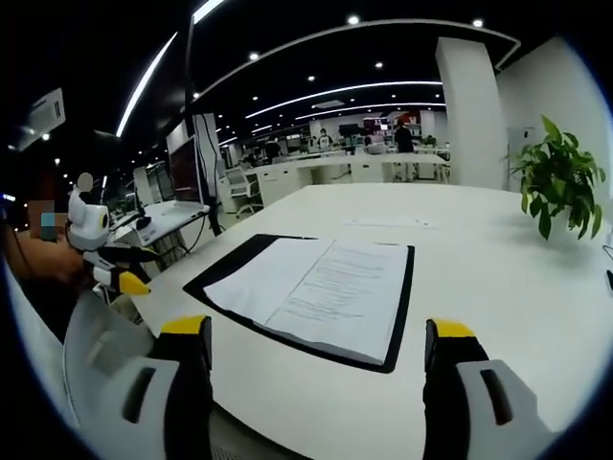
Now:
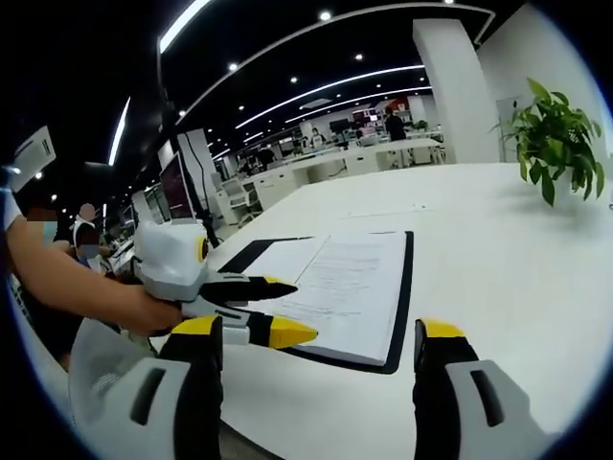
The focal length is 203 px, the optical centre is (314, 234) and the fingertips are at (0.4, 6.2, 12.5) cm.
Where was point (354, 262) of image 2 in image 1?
[359, 268]
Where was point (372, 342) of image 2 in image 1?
[372, 343]
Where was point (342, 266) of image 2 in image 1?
[347, 271]
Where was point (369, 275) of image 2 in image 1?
[372, 282]
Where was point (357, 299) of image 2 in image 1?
[361, 303]
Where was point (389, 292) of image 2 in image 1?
[390, 300]
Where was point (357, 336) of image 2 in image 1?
[359, 337]
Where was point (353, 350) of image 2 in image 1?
[356, 348]
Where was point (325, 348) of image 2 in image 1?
[329, 344]
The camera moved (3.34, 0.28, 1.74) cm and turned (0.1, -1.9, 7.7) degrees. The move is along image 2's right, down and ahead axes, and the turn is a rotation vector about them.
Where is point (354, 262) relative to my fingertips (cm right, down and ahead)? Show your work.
In image 1: (359, 268)
Lens distortion: small
Without the rotation = (359, 268) rotated by (-0.1, 1.9, -7.7) degrees = (370, 262)
Disparity in x = 370 - 354 = 16 px
Pixels from centre = 370 - 314 = 56 px
Depth = (focal length × move right - pixels from centre × move ahead) / disparity = (203 × 3.34 - 56 × 1.74) / 16 = (678.02 - 97.44) / 16 = 580.58 / 16 = 36.3 cm
Right of the camera = (x - centre x) × depth / focal length = (354 - 314) × 36.3 / 203 = 7.2 cm
Down from the camera = (y - centre y) × depth / focal length = (262 - 234) × 36.3 / 203 = 5.0 cm
Offset = (right, down, depth) - fingertips = (7.2, 5.0, 36.3) - (0.4, 6.2, 12.5) = (6.8, -1.2, 23.8) cm
Between the fingers? no
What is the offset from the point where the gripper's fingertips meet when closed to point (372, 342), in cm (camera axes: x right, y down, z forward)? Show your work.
In image 1: (372, 343)
Lens distortion: too large to triangulate
Depth by eye ≈ 20.6 cm
Right of the camera ≈ 6.7 cm
Down from the camera ≈ 12.6 cm
Offset = (right, down, depth) - fingertips = (6.7, 12.6, 20.6) - (0.4, 6.2, 12.5) = (6.3, 6.4, 8.1) cm
Between the fingers? no
